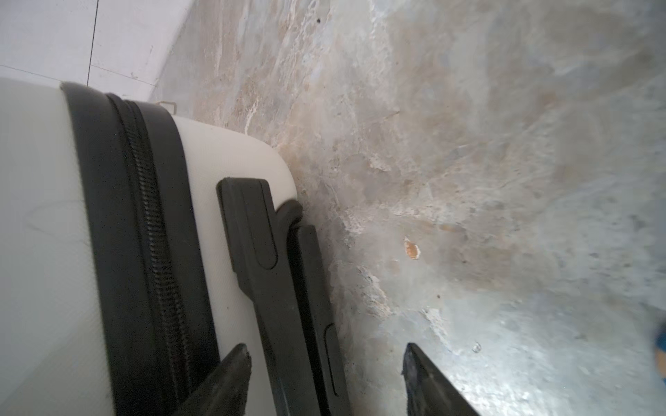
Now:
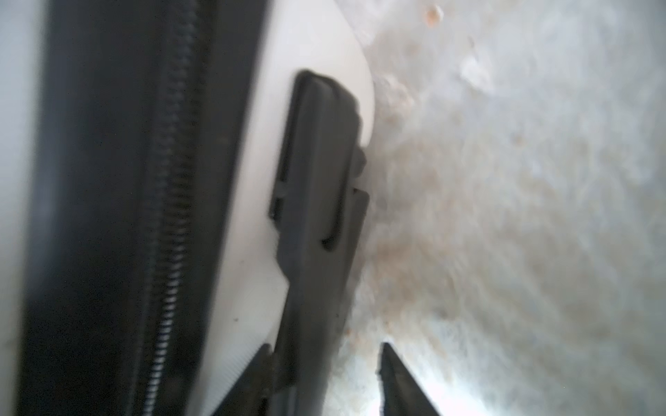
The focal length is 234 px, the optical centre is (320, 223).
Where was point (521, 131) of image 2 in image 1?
[462, 394]
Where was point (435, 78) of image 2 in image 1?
[408, 309]
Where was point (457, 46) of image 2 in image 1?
[427, 294]
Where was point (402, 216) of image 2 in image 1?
[373, 394]
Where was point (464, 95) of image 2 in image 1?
[427, 338]
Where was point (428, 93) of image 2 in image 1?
[402, 316]
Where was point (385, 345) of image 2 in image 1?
on the gripper
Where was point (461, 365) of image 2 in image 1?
out of view
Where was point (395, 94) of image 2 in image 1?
[376, 298]
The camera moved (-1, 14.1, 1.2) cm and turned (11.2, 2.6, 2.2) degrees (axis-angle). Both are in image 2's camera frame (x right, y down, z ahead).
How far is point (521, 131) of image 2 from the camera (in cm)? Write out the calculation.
Same point in image 1: (462, 394)
Lens distortion: small, but non-square pixels can throw off triangulation
Estimated depth ≈ 9.7 cm
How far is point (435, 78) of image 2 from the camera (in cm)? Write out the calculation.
Same point in image 1: (408, 309)
Lens distortion: small, but non-square pixels can throw off triangulation
Estimated depth ≈ 11.8 cm
